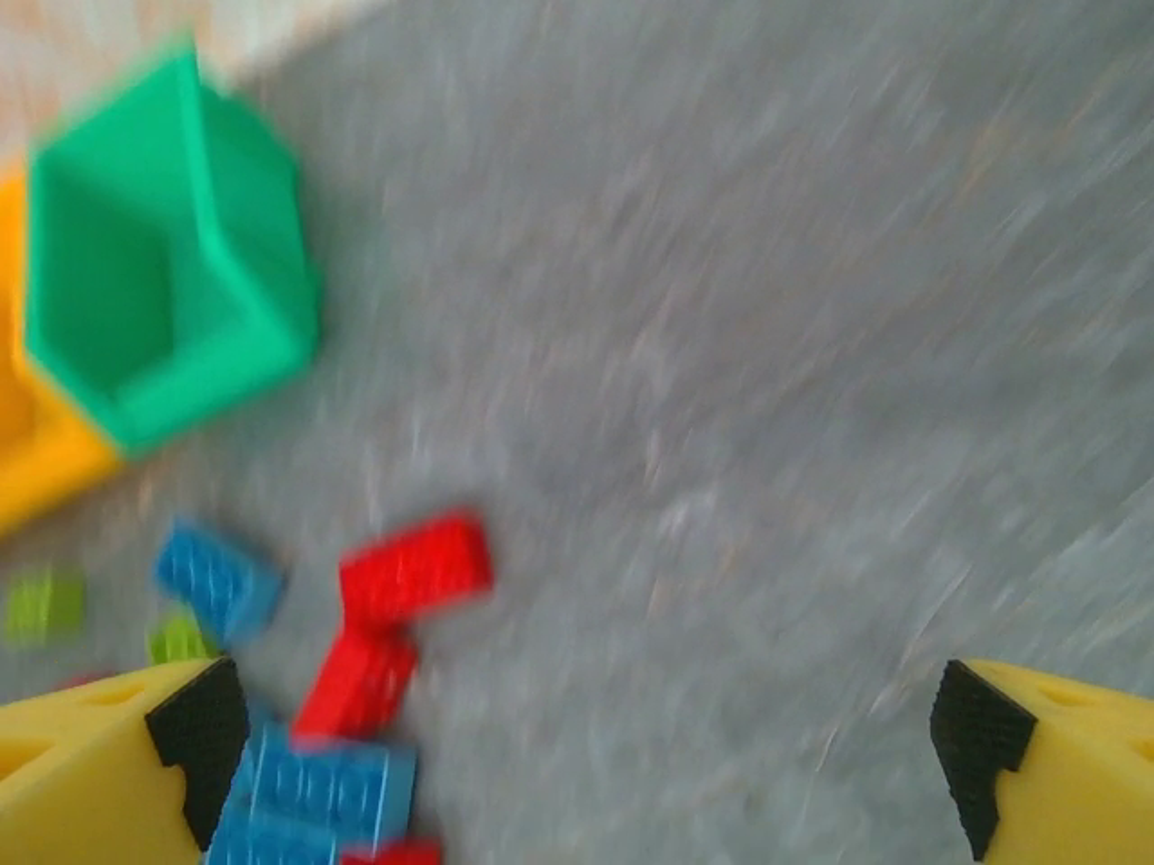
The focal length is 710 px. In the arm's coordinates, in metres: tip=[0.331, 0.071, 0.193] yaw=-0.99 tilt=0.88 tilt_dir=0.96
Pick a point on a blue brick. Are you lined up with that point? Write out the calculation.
Blue brick: at (350, 792)
Going straight down, the gripper lands at: (790, 682)
Gap right in the image ≈ -0.169 m
Gap up in the image ≈ -0.040 m
Image right, in the arm's axes = (cos(yaw), sin(yaw)) = (cos(-0.99), sin(-0.99)) = (0.549, -0.836)
Image up, in the arm's axes = (-sin(yaw), cos(yaw)) = (0.836, 0.549)
Move = gap right × image right + gap up × image up = -0.169 × (0.549, -0.836) + (-0.040) × (0.836, 0.549) = (-0.126, 0.119) m
Target = tip + move = (0.331, 0.071) + (-0.126, 0.119) = (0.205, 0.190) m
Length of the move = √((-0.126)² + 0.119²) = 0.173 m
Lined up (within 0.02 m)? 0.173 ≥ 0.02, so no
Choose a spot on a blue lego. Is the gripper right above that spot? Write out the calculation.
Blue lego: at (229, 590)
Going straight down, the gripper lands at: (790, 682)
Gap right in the image ≈ -0.242 m
Gap up in the image ≈ 0.041 m
Image right, in the arm's axes = (cos(yaw), sin(yaw)) = (cos(-0.99), sin(-0.99)) = (0.549, -0.836)
Image up, in the arm's axes = (-sin(yaw), cos(yaw)) = (0.836, 0.549)
Move = gap right × image right + gap up × image up = -0.242 × (0.549, -0.836) + 0.041 × (0.836, 0.549) = (-0.099, 0.225) m
Target = tip + move = (0.331, 0.071) + (-0.099, 0.225) = (0.232, 0.296) m
Length of the move = √((-0.099)² + 0.225²) = 0.246 m
Lined up (within 0.02 m)? 0.246 ≥ 0.02, so no
